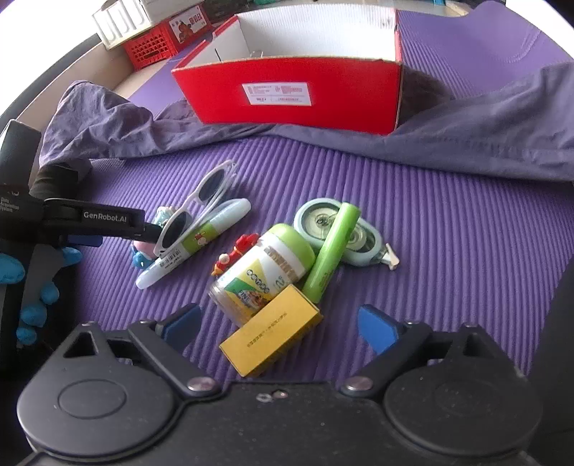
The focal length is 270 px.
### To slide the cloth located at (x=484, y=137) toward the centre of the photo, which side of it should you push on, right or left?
right

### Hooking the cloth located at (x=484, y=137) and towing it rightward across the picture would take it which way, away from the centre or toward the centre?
away from the centre

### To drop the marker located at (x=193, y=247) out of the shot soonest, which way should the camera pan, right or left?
right

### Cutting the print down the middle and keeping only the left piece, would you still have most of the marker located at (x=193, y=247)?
yes

